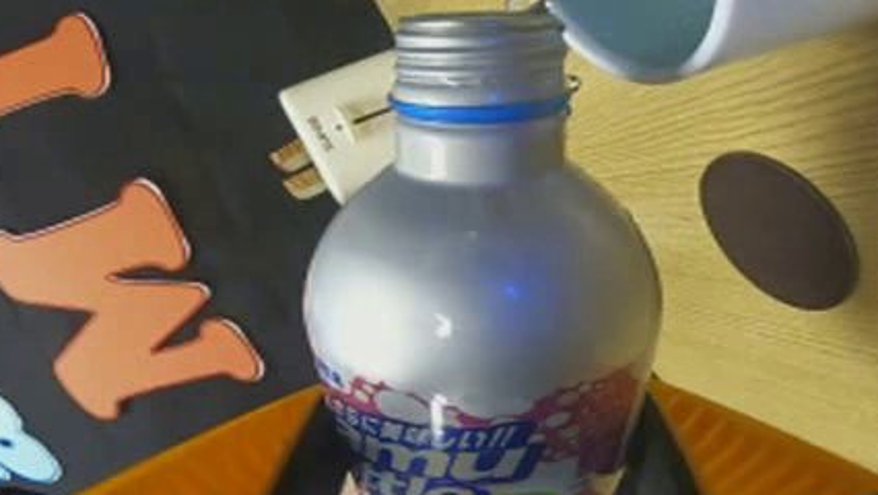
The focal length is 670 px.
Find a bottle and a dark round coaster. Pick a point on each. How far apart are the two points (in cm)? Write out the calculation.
Bottle: at (479, 293), depth ≈ 9.6 cm
Dark round coaster: at (782, 232), depth ≈ 21.9 cm
Gap across the image ≈ 11.2 cm
Depth gap = 21.9 - 9.6 = 12.3 cm
Straight-line distance = sqrt(gap across the image^2 + depth gap^2) = sqrt(11.2^2 + 12.3^2) = 16.6 cm
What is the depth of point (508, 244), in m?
0.10
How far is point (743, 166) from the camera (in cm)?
22.4
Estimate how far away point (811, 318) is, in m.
0.22
